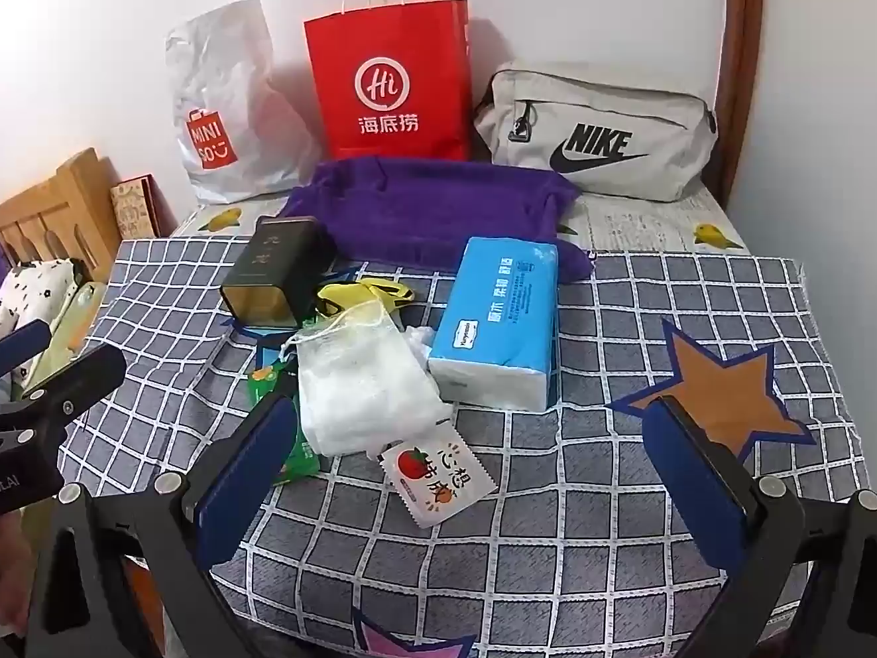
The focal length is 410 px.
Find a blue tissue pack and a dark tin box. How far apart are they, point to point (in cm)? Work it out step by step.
Blue tissue pack: pixel (500, 326), depth ≈ 30.7 cm
Dark tin box: pixel (280, 268), depth ≈ 37.2 cm
Offset across the image ≈ 21.6 cm
Depth offset = 37.2 - 30.7 = 6.5 cm
Total distance = √(offset across the image² + depth offset²) = √(21.6² + 6.5²) = 22.6 cm
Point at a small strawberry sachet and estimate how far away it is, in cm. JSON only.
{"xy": [437, 480], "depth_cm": 26.0}
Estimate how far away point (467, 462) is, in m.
0.273
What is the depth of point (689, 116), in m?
0.519
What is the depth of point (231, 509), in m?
0.065
